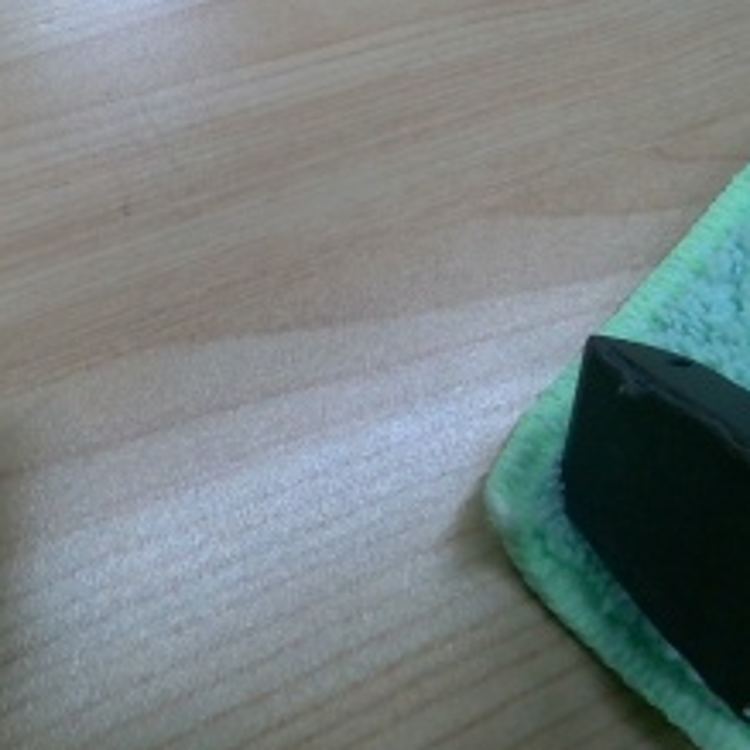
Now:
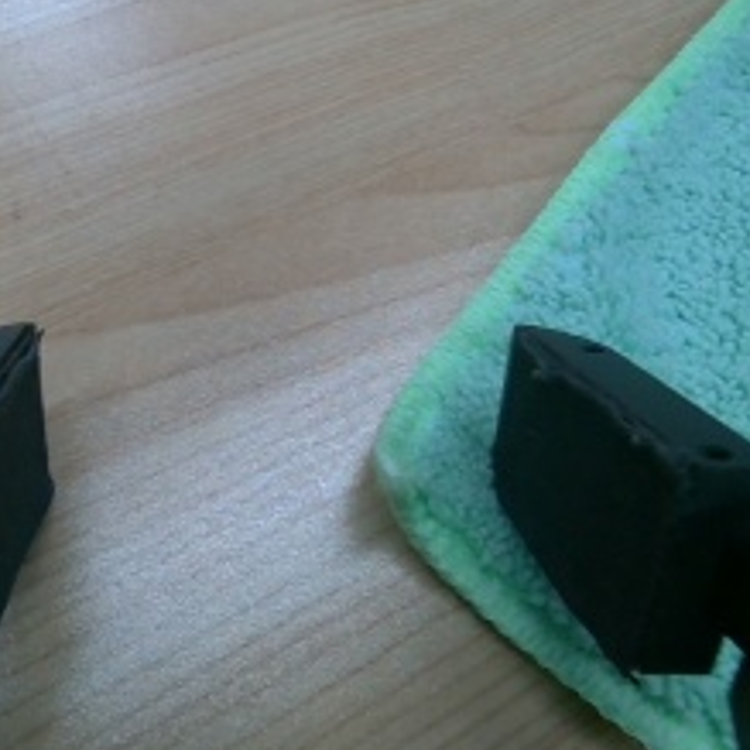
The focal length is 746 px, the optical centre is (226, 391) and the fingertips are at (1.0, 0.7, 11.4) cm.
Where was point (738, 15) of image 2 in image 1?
out of view
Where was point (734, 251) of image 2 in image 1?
out of view
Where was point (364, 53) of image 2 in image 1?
[493, 60]
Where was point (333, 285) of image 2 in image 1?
[458, 308]
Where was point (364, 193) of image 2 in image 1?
[489, 212]
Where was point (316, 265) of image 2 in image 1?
[440, 285]
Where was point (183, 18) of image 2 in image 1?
[301, 12]
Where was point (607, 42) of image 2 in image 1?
out of view
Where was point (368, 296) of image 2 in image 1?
[494, 322]
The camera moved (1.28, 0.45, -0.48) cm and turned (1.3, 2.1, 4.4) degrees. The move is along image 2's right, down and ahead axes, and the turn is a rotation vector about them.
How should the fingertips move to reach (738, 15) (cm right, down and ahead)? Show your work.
Same point in image 1: out of view, so can't triangulate
Depth by eye ≈ 14.8 cm
Right of the camera = (x - centre x) * depth / focal length = (738 - 226) * 14.8 / 746 = 10.2 cm
Down from the camera = (y - centre y) * depth / focal length = (15 - 391) * 14.8 / 746 = -7.5 cm
Offset = (right, down, depth) - fingertips = (10.2, -7.5, 14.8) - (1.0, 0.7, 11.4) = (9.2, -8.2, 3.4) cm
Is that point where the fingertips would close? no
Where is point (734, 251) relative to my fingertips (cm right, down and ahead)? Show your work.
Same point in image 1: out of view, so can't triangulate
Depth by eye ≈ 11.3 cm
Right of the camera = (x - centre x) * depth / focal length = (734 - 226) * 11.3 / 746 = 7.7 cm
Down from the camera = (y - centre y) * depth / focal length = (251 - 391) * 11.3 / 746 = -2.1 cm
Offset = (right, down, depth) - fingertips = (7.7, -2.1, 11.3) - (1.0, 0.7, 11.4) = (6.7, -2.8, -0.1) cm
Is that point where the fingertips would close? no
